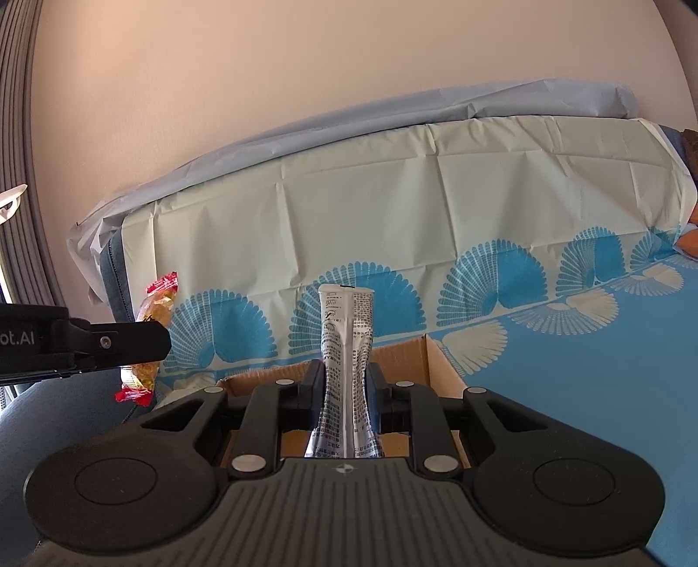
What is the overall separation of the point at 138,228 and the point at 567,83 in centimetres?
119.6

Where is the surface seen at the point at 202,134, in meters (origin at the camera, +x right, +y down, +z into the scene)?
(-0.370, -0.413, 0.719)

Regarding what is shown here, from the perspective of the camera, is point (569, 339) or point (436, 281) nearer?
point (569, 339)

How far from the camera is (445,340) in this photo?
60.2cm

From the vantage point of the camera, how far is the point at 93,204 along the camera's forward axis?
74.4 centimetres

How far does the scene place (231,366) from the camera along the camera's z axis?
62.0cm

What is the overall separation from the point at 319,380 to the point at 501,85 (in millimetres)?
903

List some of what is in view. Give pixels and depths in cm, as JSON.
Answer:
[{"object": "tall silver foil stick pouch", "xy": [347, 371], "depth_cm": 12.7}]

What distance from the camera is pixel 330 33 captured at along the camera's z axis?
0.66 meters

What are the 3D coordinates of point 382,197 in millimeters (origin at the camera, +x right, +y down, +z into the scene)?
(72, -187, 617)

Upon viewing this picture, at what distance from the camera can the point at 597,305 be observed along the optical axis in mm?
543

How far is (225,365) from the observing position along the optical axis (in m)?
0.62

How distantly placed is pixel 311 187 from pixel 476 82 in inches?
22.02

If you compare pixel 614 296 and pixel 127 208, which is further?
pixel 127 208

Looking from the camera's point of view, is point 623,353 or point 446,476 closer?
point 446,476

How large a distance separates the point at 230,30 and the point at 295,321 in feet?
2.65

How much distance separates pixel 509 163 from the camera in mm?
608

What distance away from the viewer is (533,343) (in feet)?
1.67
